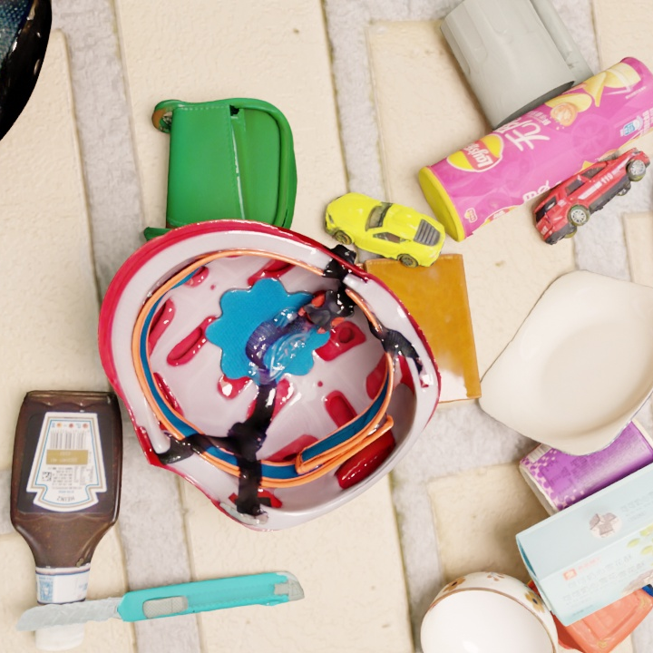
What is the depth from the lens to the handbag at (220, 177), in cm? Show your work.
Edges: (146, 227), (290, 226)
Actual size parallel to the image plane ≈ 11.8 cm
Apparent size = √((290 - 146)² + (227 - 226)²) = 144 px
Focal length ≈ 830 px
Depth = focal length × actual size / apparent size = 830 × 11.8 / 144 = 68.0 cm
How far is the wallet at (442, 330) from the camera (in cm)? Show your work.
Edges: (441, 254), (461, 400)
Actual size parallel to the image plane ≈ 12.8 cm
Apparent size = √((461 - 441)² + (400 - 254)²) = 147 px
Depth = focal length × actual size / apparent size = 830 × 12.8 / 147 = 72.3 cm
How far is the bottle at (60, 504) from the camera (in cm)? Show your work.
Edges: (70, 390), (57, 650)
Actual size parallel to the image plane ≈ 20.2 cm
Apparent size = √((70 - 57)² + (650 - 390)²) = 260 px
Depth = focal length × actual size / apparent size = 830 × 20.2 / 260 = 64.5 cm
